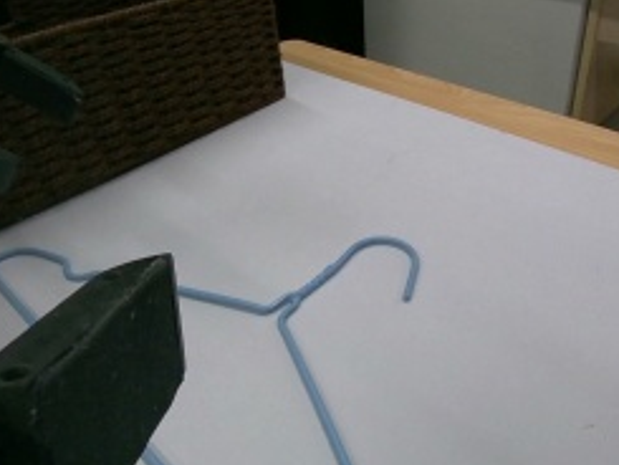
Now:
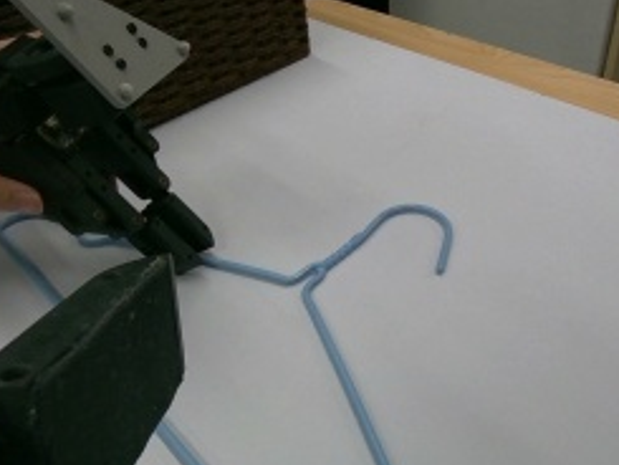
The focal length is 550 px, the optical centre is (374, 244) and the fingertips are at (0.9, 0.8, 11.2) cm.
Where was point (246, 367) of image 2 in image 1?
[223, 391]
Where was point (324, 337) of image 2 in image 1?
[298, 362]
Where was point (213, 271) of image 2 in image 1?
[192, 302]
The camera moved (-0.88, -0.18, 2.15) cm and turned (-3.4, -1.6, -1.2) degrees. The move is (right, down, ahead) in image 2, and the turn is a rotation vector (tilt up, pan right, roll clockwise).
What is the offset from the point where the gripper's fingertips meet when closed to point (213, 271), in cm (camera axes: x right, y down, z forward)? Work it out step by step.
In image 1: (192, 302)
Lens distortion: small
Corrected for the turn = (192, 302) rotated by (3.4, 1.6, 1.2) degrees = (209, 265)
Disparity in y = 265 − 271 = -6 px, too small to triangulate
Estimated depth ≈ 31.4 cm
Right of the camera = (x − centre x) × depth / focal length = (213 − 374) × 31.4 / 550 = -9.2 cm
Down from the camera = (y − centre y) × depth / focal length = (271 − 244) × 31.4 / 550 = 1.5 cm
Offset = (right, down, depth) − fingertips = (-9.2, 1.5, 31.4) − (0.9, 0.8, 11.2) = (-10.1, 0.7, 20.2) cm
Would closing now pinch that exact spot? no
